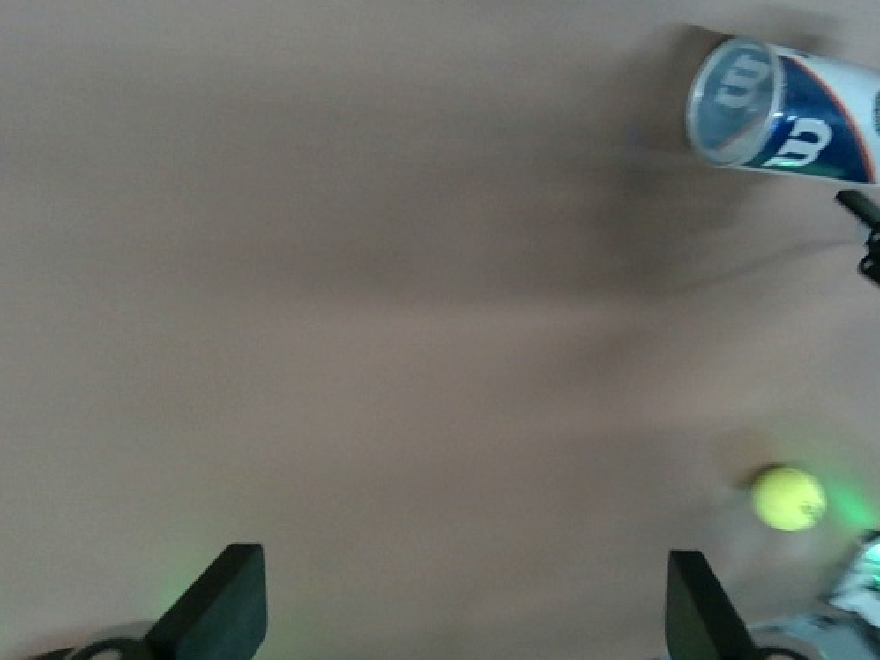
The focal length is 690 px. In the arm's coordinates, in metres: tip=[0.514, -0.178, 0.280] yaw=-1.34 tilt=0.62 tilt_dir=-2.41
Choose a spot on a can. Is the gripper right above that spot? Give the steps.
Can: pixel (769, 108)
Going straight down, the gripper lands at: (325, 161)
Gap right in the picture ≈ 0.236 m
Gap up in the picture ≈ 0.025 m
Picture right, in the arm's axes = (cos(yaw), sin(yaw)) = (cos(-1.34), sin(-1.34)) = (0.229, -0.973)
Picture up, in the arm's axes = (-sin(yaw), cos(yaw)) = (0.973, 0.229)
Move = gap right × picture right + gap up × picture up = 0.236 × (0.229, -0.973) + 0.025 × (0.973, 0.229) = (0.078, -0.224) m
New position = tip + move = (0.514, -0.178) + (0.078, -0.224) = (0.592, -0.402) m
Length of the move = √(0.078² + (-0.224)²) = 0.237 m
Lined up (within 0.02 m)? 0.237 ≥ 0.02, so no
